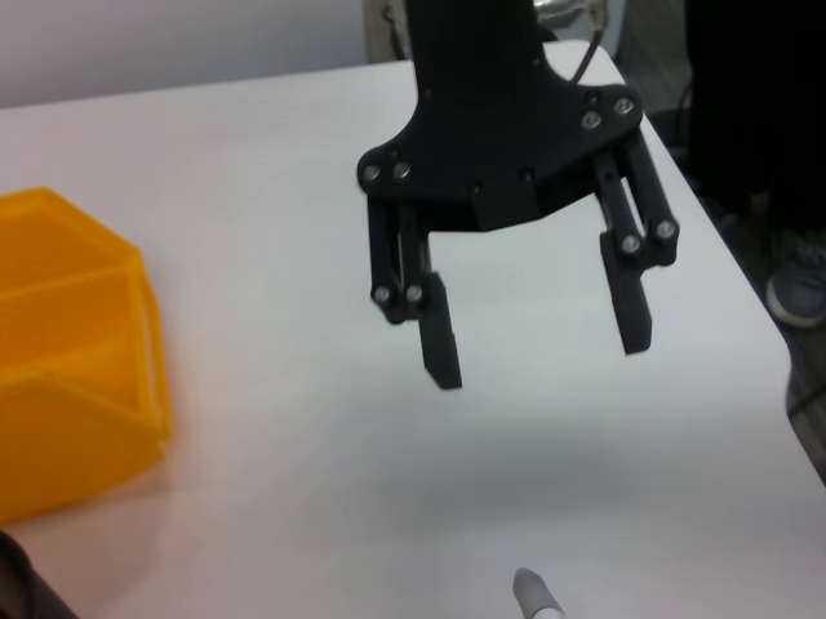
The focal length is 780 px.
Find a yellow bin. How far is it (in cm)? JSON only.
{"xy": [84, 396], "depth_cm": 35.9}
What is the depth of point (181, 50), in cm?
76.9
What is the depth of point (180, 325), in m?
0.520
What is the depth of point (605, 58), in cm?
72.6
